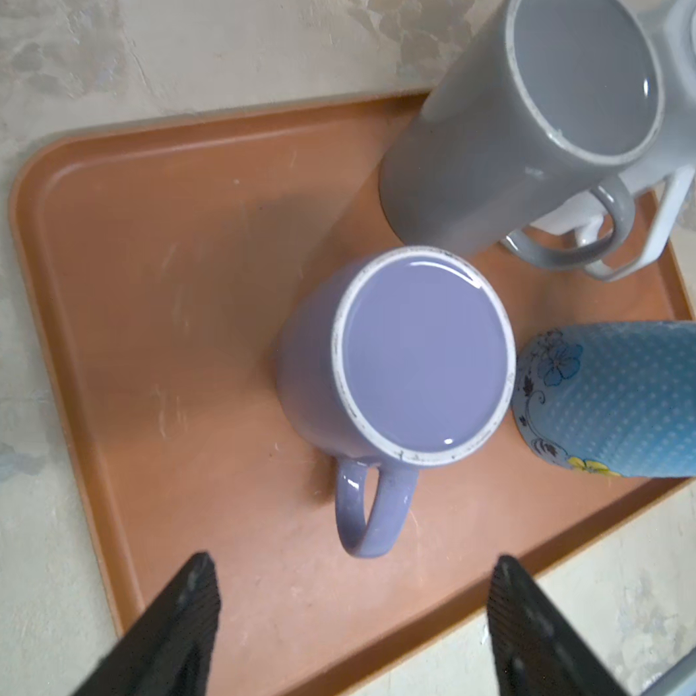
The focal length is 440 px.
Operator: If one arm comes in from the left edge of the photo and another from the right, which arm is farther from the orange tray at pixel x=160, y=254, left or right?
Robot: right
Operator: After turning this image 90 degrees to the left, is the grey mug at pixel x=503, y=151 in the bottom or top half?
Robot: top
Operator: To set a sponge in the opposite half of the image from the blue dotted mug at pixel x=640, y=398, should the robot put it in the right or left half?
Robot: left
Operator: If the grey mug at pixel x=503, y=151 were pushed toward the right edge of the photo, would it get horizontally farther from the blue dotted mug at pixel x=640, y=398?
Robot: no
